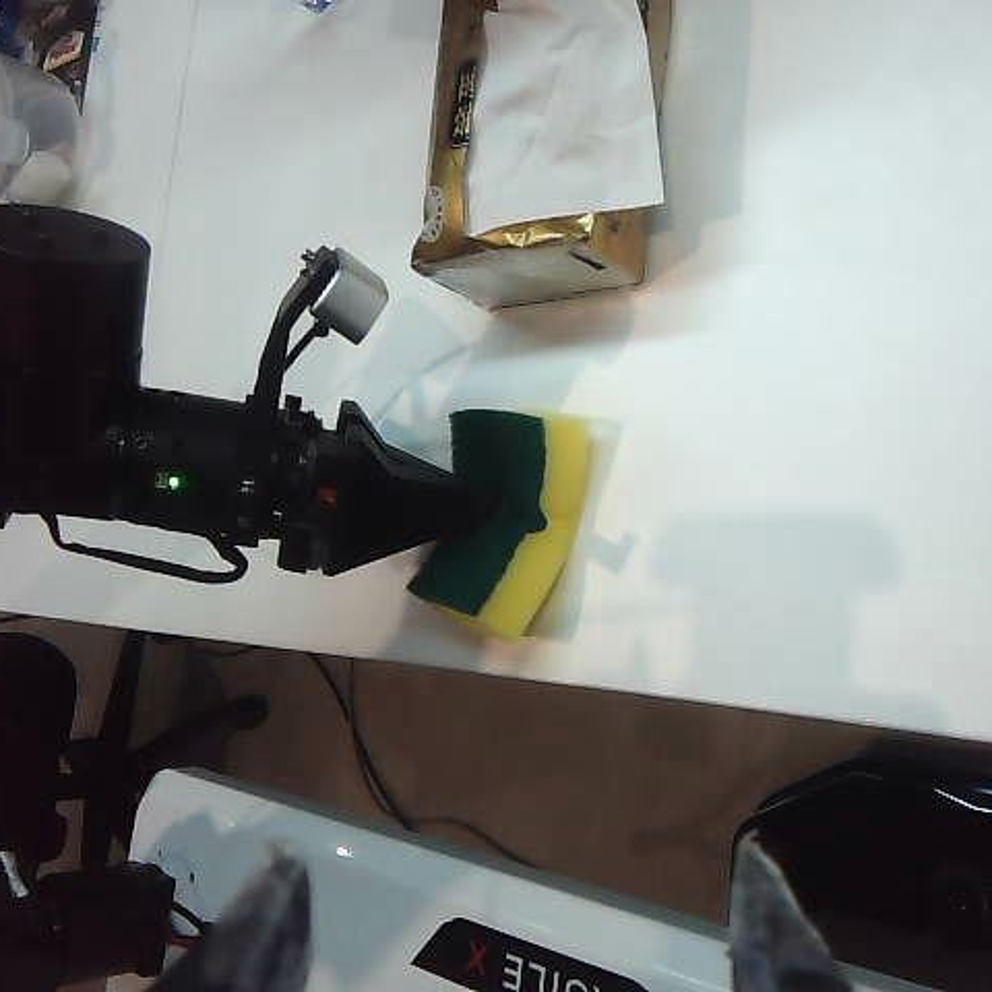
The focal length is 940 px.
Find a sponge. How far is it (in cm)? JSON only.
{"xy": [492, 573], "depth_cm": 41.5}
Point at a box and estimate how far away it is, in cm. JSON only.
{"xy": [552, 257], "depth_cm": 39.3}
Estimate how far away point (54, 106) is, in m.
0.809
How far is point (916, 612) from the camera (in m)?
0.320
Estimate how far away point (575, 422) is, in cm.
42.1
